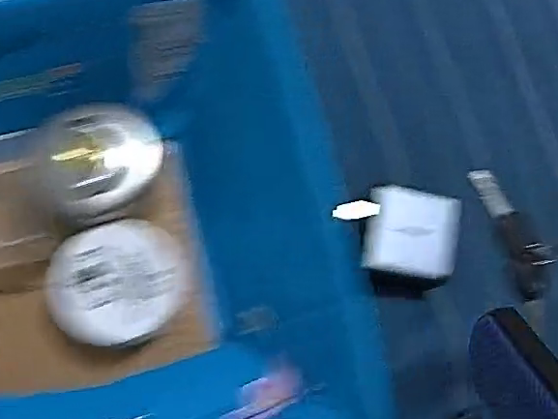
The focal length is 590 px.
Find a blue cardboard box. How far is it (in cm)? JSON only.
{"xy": [279, 158], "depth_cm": 30.0}
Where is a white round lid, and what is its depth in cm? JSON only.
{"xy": [116, 281], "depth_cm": 32.1}
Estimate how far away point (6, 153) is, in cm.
37.9
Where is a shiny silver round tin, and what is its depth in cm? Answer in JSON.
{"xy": [102, 158], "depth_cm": 32.8}
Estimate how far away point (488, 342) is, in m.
0.10
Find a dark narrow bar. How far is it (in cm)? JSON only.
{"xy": [511, 235], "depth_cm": 38.7}
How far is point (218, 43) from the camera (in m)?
0.34
